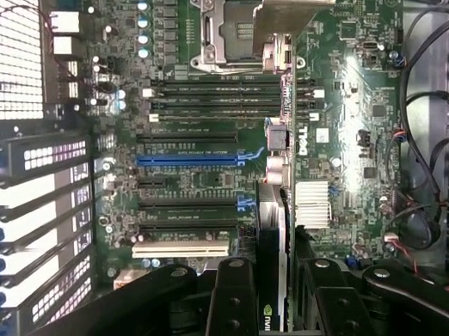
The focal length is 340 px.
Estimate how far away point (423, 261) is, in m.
0.31
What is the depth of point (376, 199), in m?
0.32
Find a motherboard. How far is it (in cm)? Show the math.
Position in the image: (187, 100)
Edges: (89, 106), (397, 103)
Span in the image = sqrt((397 - 89)^2 + (106 - 103)^2) = 308 px
Real span: about 28.2 cm
Depth = focal length * real span / span in the image = 340 * 28.2 / 308 = 31.1 cm
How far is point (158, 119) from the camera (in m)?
0.29
